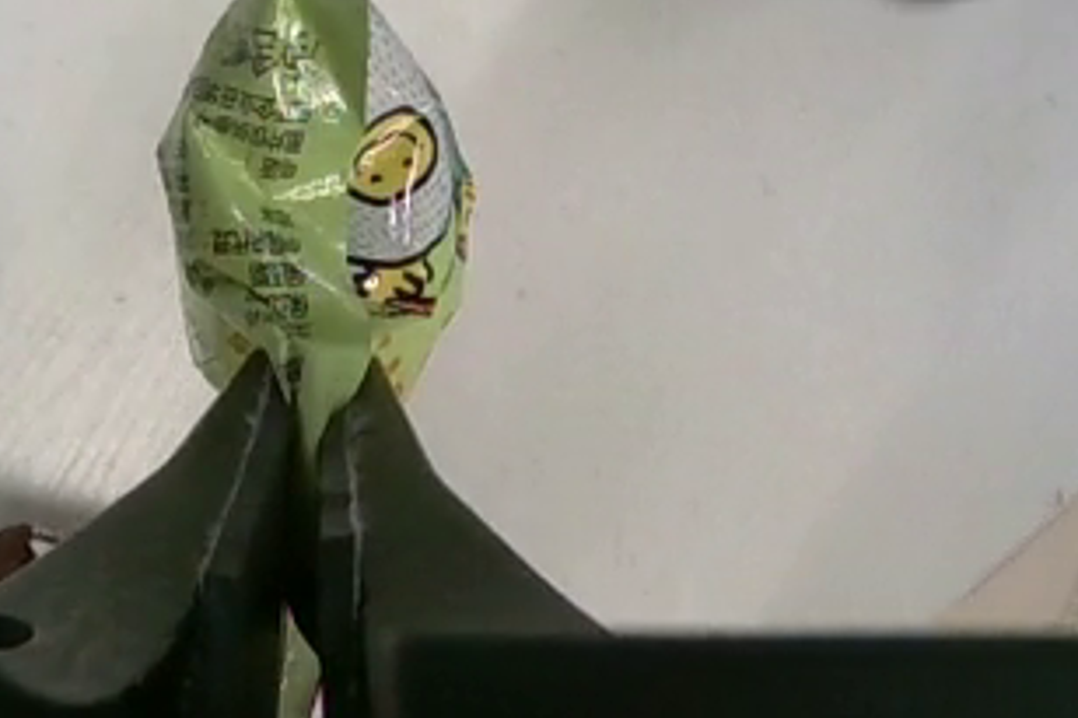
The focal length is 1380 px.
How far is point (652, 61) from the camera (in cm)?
38.3
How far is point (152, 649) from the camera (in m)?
0.07
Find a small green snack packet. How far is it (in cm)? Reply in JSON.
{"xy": [313, 169], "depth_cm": 13.0}
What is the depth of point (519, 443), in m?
0.37
